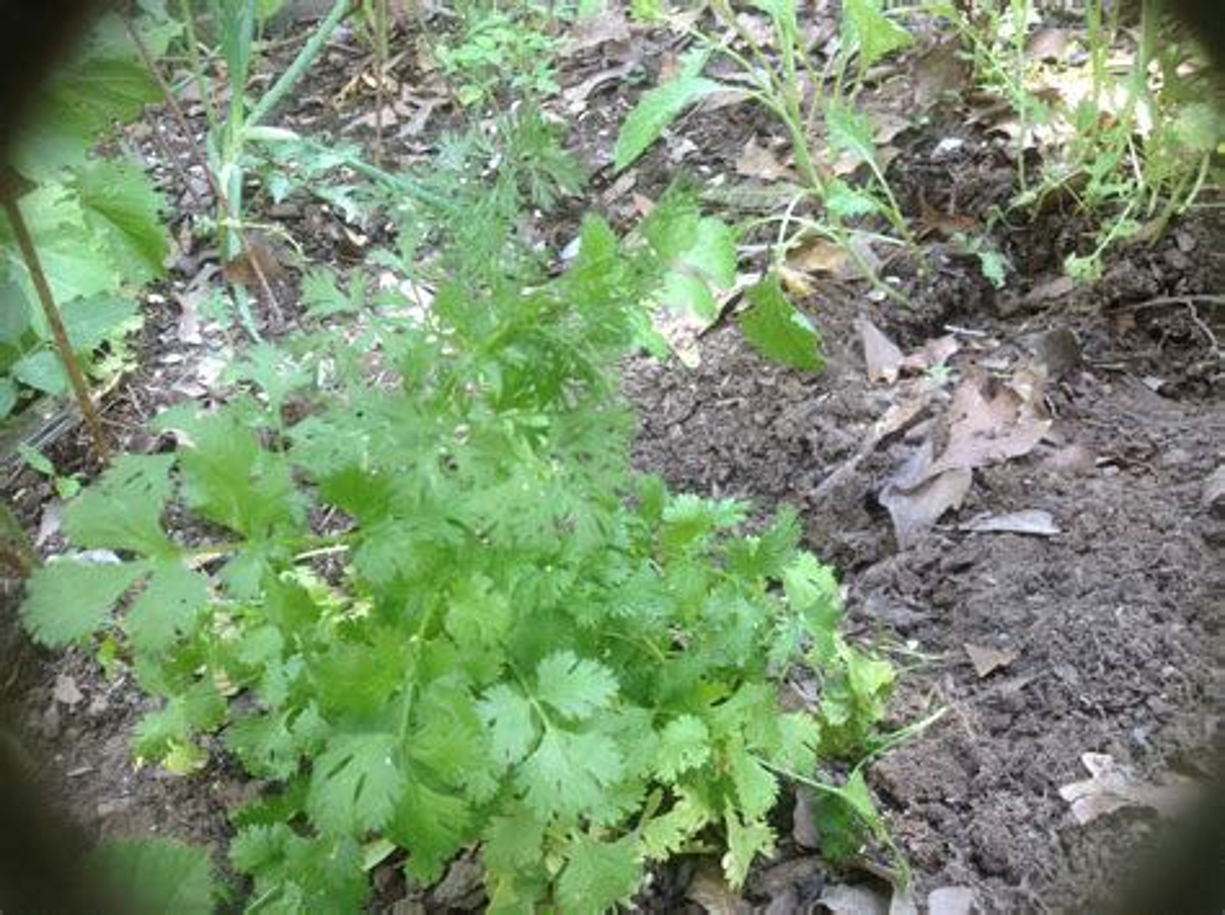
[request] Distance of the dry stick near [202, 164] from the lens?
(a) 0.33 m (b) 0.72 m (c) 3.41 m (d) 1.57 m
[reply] (d)
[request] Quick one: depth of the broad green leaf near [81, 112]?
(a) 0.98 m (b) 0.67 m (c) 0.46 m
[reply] (a)
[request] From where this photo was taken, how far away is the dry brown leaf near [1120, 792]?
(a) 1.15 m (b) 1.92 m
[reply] (a)
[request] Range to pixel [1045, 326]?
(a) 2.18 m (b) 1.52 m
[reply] (b)
